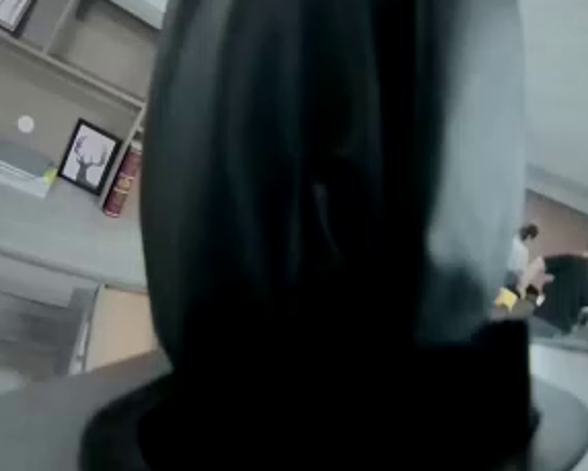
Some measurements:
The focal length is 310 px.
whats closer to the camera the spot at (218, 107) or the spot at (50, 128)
the spot at (218, 107)
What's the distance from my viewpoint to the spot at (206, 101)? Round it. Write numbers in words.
six centimetres
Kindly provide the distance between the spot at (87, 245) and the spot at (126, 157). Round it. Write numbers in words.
twenty-eight centimetres
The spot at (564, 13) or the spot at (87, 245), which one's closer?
the spot at (87, 245)
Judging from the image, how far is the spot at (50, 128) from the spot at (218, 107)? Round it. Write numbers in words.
one hundred eleven centimetres
